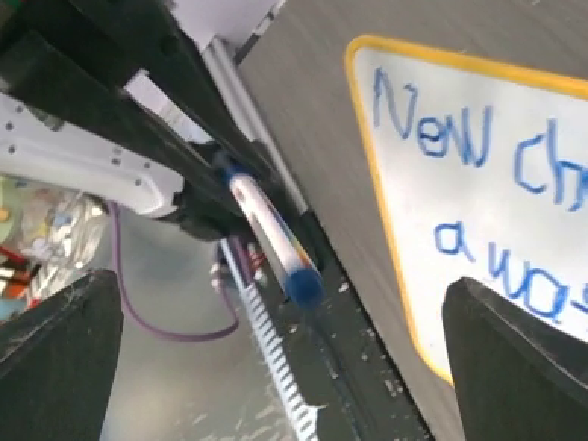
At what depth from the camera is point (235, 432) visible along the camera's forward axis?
691 mm

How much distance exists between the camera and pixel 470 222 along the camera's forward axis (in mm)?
370

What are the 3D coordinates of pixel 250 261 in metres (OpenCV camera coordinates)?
(-0.048, 0.045, 0.736)

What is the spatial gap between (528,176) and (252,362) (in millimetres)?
453

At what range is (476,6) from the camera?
591 millimetres

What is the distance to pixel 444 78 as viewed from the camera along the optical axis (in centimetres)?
32.3

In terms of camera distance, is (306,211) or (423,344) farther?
(306,211)

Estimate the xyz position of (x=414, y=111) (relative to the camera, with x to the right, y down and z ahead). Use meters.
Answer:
(0.066, -0.060, 0.360)

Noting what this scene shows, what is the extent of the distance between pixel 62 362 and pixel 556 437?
78mm

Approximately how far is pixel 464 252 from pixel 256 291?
36.2 cm

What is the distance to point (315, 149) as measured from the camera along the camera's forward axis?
2.318 ft

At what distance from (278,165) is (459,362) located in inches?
24.18

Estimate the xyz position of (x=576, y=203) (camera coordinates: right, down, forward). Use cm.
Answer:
(12.6, -0.8, 29.1)

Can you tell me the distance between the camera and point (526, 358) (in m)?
0.098

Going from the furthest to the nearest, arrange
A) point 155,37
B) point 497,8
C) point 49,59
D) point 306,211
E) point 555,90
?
point 306,211 > point 497,8 > point 555,90 > point 155,37 > point 49,59

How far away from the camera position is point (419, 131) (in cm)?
36.6

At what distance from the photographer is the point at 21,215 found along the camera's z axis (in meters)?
0.957

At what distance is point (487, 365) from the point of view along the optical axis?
117mm

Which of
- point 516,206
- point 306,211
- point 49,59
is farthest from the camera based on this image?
point 306,211

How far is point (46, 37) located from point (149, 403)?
67.4cm

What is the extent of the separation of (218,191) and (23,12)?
0.331ft

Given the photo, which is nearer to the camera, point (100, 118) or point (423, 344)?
point (100, 118)

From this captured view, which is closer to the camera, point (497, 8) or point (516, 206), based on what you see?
point (516, 206)
